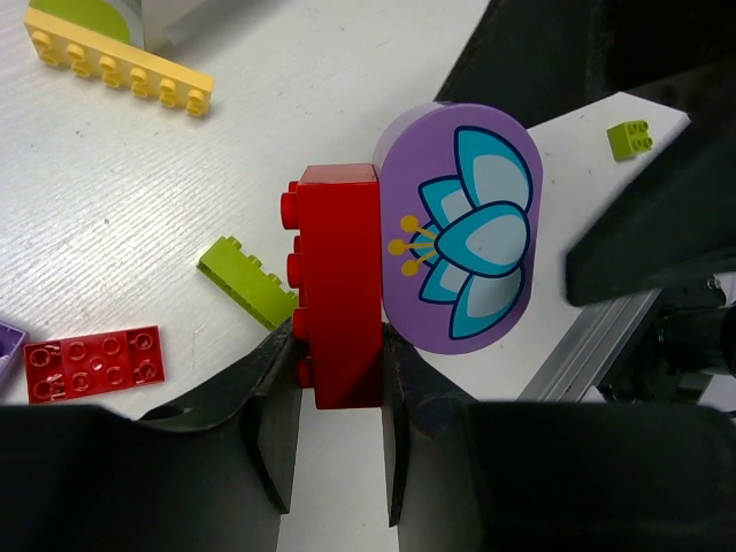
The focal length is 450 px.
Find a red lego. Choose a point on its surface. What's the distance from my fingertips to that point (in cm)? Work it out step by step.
Where the fingertips would meet: at (343, 331), depth ≈ 14.9 cm
Red lego: at (90, 365), depth ≈ 23.6 cm
Forward = object depth - fingertip depth = 23.6 - 14.9 = 8.7 cm
Right of the fingertips ≈ -13.6 cm
Down from the fingertips ≈ 2.8 cm
Distance = sqrt(forward^2 + right^2 + down^2) = sqrt(8.7^2 + (-13.6)^2 + 2.8^2) = 16.4 cm
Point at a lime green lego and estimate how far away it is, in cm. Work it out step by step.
Position in the image: (629, 138)
Edges: (611, 144), (647, 134)
Size in the image = sqrt((647 - 611)^2 + (144 - 134)^2) = 37 px
Real size ≈ 3.8 cm
Distance = focal length * real size / size in the image = 450 * 3.8 / 37 = 46.2 cm
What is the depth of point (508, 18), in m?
0.132
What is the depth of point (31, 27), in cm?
23.3
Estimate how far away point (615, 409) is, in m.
0.033
